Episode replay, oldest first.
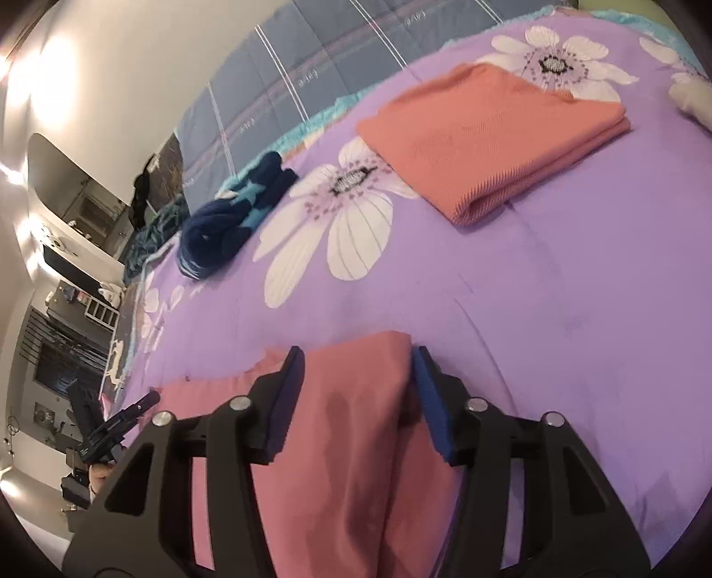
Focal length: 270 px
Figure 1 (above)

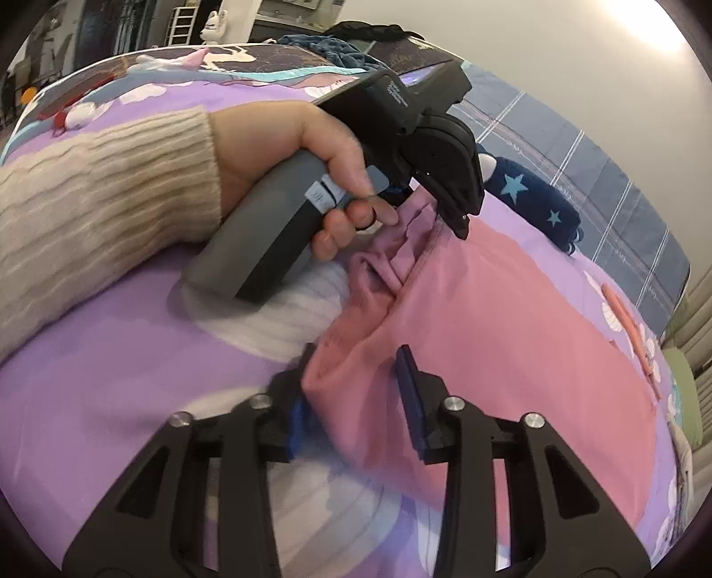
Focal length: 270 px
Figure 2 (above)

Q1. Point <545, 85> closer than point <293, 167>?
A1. no

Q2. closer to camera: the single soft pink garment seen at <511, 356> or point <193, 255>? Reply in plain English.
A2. Point <193, 255> is nearer.

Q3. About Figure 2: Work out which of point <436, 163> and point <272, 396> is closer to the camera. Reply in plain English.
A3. The nearer one is point <272, 396>.

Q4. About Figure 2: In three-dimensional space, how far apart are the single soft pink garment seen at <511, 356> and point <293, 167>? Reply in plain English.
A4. Roughly 6.8 inches in a straight line.

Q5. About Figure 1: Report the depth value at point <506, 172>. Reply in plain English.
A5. Depth: 5.0 inches.

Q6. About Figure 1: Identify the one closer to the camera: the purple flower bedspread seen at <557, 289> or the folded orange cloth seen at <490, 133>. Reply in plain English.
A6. I'd say the purple flower bedspread.

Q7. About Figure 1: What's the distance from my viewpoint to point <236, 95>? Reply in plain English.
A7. It's 28.4 inches away.

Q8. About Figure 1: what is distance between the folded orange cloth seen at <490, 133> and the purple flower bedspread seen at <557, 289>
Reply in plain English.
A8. Around 5.2 inches.

